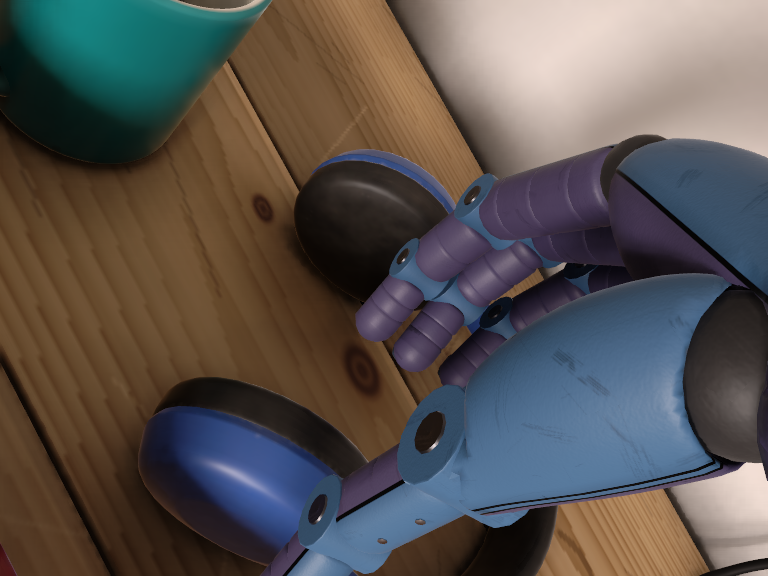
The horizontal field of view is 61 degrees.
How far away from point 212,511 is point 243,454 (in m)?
0.026

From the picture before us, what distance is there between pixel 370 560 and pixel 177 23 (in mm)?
161

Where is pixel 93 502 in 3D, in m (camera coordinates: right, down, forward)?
(-0.096, 0.071, 0.215)

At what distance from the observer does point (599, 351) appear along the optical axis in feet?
0.288

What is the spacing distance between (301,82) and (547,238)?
8.67 inches

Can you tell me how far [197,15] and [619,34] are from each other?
0.263 meters

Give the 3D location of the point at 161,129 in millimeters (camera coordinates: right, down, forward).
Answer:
(-87, -62, 254)

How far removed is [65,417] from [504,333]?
5.88 inches

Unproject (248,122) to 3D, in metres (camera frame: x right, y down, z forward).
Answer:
(-0.067, -0.082, 0.322)

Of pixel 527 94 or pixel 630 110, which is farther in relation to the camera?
pixel 527 94

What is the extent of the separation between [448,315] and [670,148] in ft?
0.343

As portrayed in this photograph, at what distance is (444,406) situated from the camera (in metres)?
0.123

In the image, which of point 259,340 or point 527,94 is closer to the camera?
point 259,340

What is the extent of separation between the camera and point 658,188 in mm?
107

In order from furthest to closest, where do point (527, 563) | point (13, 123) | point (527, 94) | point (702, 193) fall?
point (527, 94)
point (527, 563)
point (13, 123)
point (702, 193)

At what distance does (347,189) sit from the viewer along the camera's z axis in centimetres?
26.5

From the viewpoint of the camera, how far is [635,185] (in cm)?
11.2

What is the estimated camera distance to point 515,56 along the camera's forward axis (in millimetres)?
411

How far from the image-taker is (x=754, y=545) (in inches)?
16.21

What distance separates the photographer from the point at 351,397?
0.296 m

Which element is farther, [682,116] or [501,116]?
[501,116]

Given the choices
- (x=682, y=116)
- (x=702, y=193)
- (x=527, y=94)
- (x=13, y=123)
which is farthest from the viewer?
(x=527, y=94)

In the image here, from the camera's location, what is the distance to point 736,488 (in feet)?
1.337
